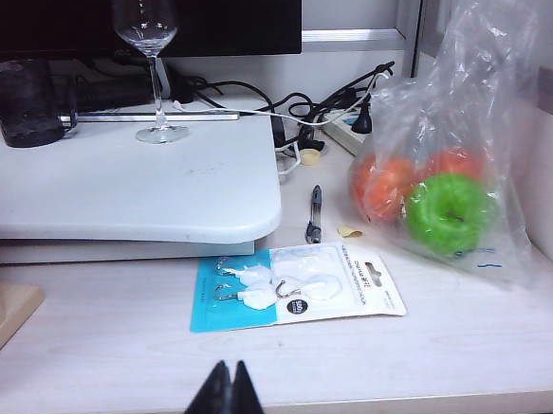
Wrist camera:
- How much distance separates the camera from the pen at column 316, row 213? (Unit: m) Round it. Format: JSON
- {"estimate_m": 0.50}
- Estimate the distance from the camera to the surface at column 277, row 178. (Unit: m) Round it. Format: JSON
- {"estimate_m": 0.48}
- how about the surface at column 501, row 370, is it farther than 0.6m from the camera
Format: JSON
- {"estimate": false}
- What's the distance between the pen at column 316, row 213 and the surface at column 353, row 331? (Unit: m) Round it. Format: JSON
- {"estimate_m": 0.18}
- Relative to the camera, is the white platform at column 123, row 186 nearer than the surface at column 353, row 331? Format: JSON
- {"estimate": false}
